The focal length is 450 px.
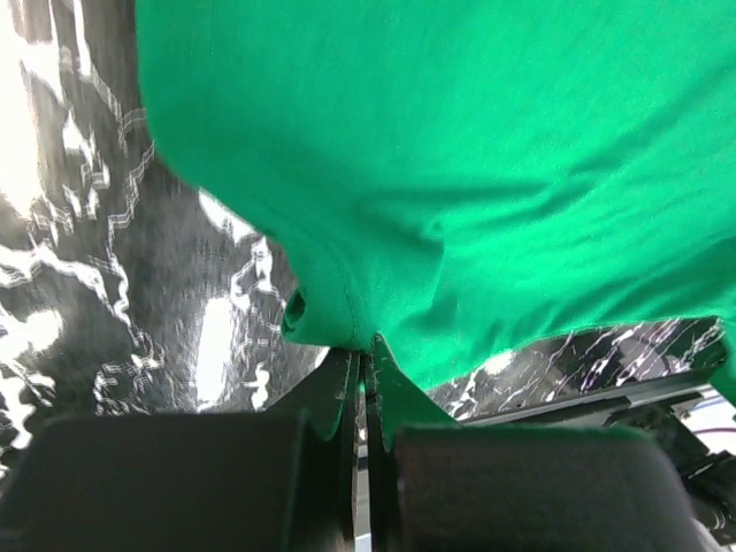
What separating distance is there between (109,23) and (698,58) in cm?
23.8

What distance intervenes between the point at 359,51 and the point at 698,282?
32.4cm

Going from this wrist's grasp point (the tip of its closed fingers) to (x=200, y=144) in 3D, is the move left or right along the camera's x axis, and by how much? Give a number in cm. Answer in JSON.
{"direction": "left", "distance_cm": 5.4}

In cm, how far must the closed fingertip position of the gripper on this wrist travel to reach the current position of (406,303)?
6.0

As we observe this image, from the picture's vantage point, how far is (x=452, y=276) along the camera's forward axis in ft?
0.745

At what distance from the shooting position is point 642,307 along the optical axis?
0.312m

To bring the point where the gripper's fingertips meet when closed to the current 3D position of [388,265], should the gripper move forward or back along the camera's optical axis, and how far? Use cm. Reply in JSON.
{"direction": "forward", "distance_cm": 4.3}

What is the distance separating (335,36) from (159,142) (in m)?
0.065

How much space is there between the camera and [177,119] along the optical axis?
14.0 centimetres

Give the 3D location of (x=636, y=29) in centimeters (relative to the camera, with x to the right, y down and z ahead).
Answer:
(11.0, -10.3, 18.2)

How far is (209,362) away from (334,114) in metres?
0.129

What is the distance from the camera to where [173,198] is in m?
0.155

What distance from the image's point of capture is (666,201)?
0.865ft

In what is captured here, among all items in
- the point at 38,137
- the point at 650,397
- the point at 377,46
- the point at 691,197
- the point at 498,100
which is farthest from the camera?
the point at 650,397

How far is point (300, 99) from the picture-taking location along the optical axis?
152mm

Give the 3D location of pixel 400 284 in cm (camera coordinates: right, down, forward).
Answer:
(1.4, 0.2, 19.9)

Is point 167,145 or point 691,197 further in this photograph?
point 691,197

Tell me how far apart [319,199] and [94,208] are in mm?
77

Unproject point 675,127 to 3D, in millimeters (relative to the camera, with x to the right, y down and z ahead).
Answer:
(156, -78, 226)

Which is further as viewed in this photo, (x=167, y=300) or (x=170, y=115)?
(x=167, y=300)

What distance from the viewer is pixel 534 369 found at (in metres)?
0.357

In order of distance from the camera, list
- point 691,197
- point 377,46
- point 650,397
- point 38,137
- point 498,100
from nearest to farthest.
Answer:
point 38,137
point 377,46
point 498,100
point 691,197
point 650,397

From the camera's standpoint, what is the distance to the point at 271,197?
6.57 inches

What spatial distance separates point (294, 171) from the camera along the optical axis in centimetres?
16.5

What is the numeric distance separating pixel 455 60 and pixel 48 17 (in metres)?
0.124

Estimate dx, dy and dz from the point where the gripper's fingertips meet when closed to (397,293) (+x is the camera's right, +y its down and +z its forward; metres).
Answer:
(0.014, -0.013, 0.050)

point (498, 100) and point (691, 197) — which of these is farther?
point (691, 197)
